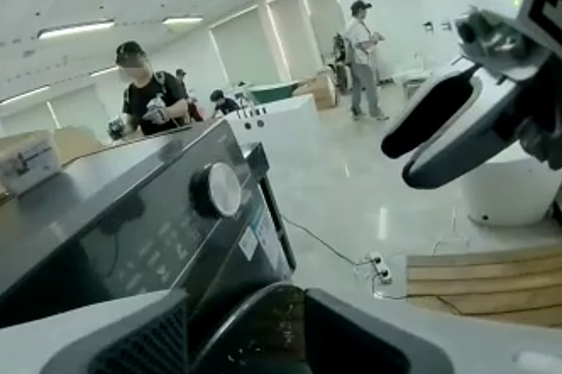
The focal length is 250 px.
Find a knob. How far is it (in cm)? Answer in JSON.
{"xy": [217, 188], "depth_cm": 28.7}
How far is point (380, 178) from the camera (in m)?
2.170
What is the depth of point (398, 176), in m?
2.095
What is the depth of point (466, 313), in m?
0.758
